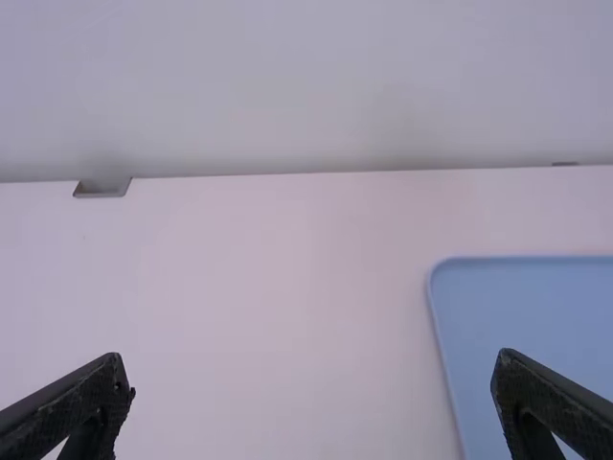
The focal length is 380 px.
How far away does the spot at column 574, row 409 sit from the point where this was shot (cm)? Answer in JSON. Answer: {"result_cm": 6.6}
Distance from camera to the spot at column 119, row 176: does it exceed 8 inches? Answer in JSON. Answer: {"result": true}
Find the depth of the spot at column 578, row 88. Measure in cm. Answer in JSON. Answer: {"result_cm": 41.2}
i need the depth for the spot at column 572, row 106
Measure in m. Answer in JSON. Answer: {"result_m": 0.428}
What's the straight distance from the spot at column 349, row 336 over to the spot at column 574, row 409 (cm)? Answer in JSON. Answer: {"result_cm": 26.8}
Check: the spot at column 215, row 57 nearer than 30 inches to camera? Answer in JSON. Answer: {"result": true}
